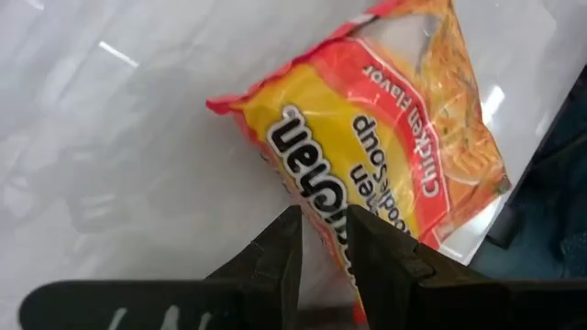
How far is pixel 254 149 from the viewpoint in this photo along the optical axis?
13.9 cm

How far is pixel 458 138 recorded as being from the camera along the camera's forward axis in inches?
5.58

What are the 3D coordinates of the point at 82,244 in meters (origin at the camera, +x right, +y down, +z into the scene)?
(-0.086, 0.031, 0.118)

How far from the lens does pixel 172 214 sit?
130 millimetres

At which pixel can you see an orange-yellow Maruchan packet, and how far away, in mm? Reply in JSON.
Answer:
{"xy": [385, 156], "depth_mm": 121}

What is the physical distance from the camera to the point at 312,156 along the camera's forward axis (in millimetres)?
108

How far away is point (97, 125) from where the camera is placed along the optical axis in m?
0.111

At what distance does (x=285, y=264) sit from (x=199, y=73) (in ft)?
0.294

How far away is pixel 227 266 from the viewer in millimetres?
63

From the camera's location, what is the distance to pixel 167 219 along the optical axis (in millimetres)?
129

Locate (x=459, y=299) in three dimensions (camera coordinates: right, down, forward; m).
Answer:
(0.024, 0.020, 0.044)

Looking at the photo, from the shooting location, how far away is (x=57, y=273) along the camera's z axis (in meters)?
0.117

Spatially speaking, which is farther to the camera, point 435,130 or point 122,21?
point 435,130

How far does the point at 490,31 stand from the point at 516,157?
0.096 metres

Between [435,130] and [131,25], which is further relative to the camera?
[435,130]

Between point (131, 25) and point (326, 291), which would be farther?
point (326, 291)

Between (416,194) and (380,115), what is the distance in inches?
1.71

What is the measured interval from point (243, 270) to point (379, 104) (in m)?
0.083
